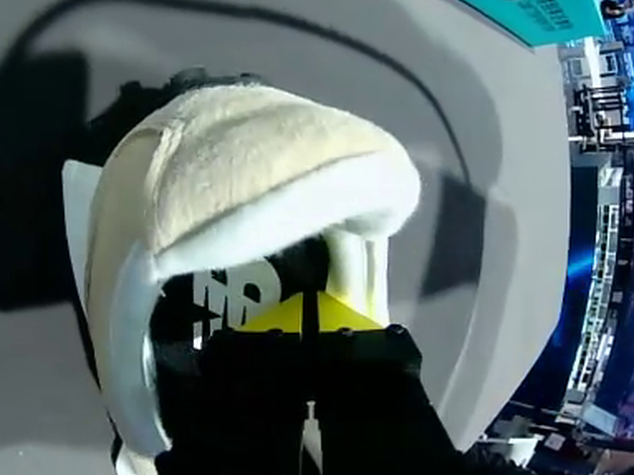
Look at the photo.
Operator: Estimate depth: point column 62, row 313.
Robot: 119 millimeters
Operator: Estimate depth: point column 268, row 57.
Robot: 162 millimeters
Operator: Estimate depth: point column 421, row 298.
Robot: 274 millimeters
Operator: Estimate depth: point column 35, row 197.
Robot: 107 millimeters
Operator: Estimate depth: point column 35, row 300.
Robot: 111 millimeters
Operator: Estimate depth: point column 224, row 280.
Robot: 112 millimeters
